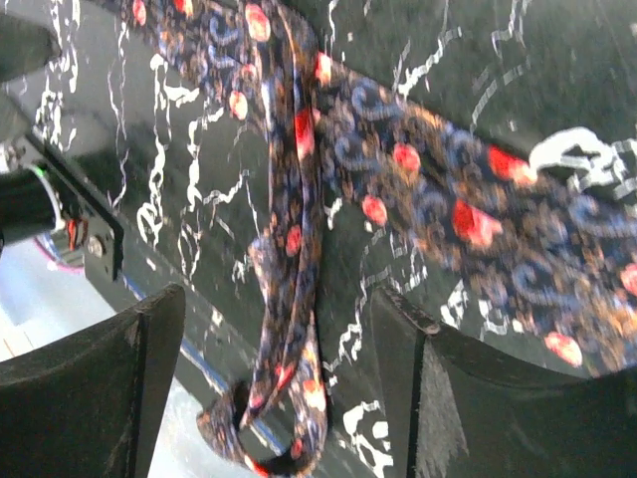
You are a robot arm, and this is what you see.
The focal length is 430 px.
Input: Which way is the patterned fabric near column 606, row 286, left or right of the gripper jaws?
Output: right
